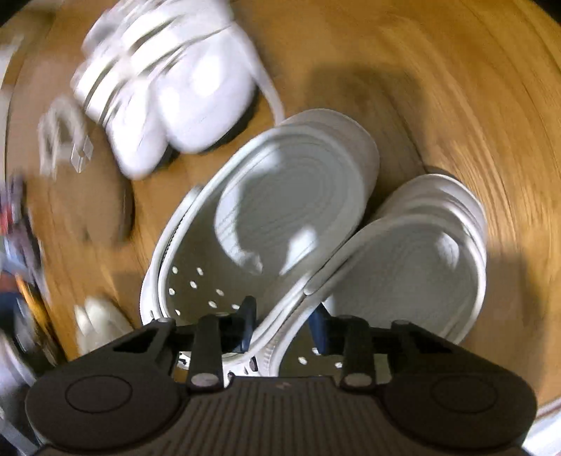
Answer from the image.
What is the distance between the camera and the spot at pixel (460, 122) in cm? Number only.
13.8
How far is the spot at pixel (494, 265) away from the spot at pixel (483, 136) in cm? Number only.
9.4
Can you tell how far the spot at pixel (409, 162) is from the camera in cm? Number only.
16.2
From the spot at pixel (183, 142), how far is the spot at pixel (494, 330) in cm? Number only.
30.7
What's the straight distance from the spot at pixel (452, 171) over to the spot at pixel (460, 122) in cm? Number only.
3.7
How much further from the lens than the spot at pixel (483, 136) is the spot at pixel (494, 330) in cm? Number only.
2.3
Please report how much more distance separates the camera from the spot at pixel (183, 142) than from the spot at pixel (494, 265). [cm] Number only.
5.1
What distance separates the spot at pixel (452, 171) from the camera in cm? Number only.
15.0
